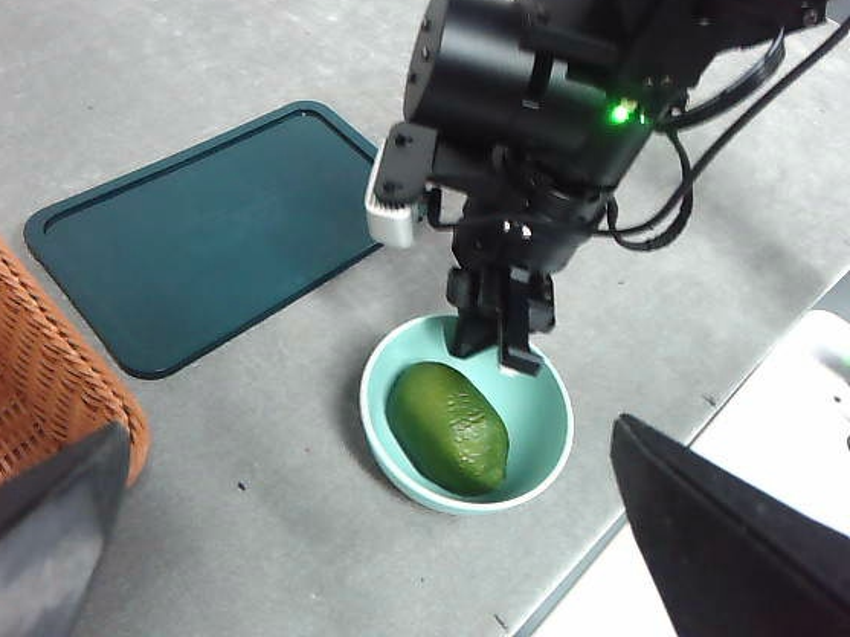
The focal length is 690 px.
Is the light teal bowl @ x=533, y=407 to your left, gripper-wise? Reply YES or NO. NO
Is the gripper going to be short of the light teal bowl @ x=533, y=407 even after moving 100 mm in the direction it points? Reply YES or NO. YES
How far should you strafe to line up with the dark tray @ x=180, y=254? Roughly is fine. Reply in plain English. It comes to 137 mm left.
I need the approach-axis distance from the fingertips to the dark tray @ x=180, y=254. Roughly is fine. Reply in plain English. The dark tray @ x=180, y=254 is 359 mm ahead.
